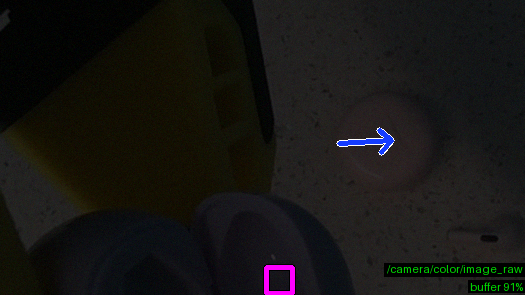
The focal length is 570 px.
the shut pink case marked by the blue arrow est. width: 4.7cm
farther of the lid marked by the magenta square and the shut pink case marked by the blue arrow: The shut pink case
